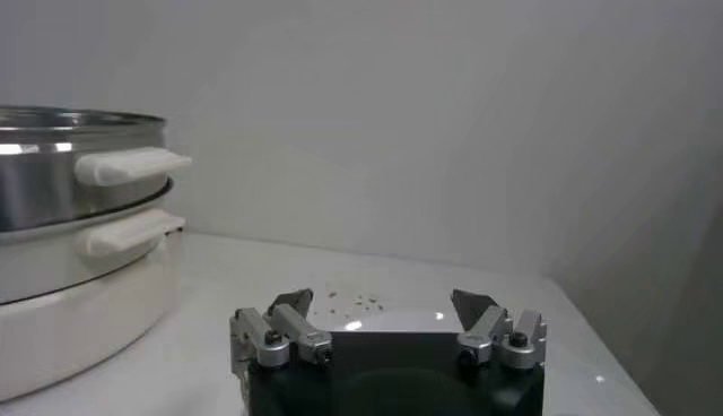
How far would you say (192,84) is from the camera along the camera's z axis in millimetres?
637

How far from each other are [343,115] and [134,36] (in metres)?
0.400

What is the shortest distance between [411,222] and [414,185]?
0.203ft

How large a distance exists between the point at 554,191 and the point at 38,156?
587 millimetres

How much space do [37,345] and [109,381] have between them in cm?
6.5

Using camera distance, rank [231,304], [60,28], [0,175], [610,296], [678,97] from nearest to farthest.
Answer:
[0,175] → [231,304] → [678,97] → [610,296] → [60,28]

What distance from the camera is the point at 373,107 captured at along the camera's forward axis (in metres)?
0.575

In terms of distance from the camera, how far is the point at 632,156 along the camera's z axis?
1.689 feet

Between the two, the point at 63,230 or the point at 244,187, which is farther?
the point at 244,187

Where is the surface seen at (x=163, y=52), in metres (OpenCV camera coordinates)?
(-0.350, -0.271, 0.633)

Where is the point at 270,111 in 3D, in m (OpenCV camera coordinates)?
(-0.159, -0.164, 0.616)

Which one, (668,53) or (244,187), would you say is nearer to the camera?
(668,53)

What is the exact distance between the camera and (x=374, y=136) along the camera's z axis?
1.928 feet

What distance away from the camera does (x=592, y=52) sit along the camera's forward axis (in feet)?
1.601

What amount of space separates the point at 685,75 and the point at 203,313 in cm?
66.3

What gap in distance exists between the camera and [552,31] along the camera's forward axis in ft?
1.611

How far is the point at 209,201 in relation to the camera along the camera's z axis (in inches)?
27.27

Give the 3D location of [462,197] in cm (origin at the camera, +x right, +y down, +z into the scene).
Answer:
(15.3, -2.0, 58.5)

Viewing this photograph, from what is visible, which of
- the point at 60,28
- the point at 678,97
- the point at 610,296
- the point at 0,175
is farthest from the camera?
the point at 60,28

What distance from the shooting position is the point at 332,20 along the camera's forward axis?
553 mm

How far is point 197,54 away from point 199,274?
37.7cm

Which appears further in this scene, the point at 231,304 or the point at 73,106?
the point at 73,106

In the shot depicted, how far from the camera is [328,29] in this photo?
55.8 cm
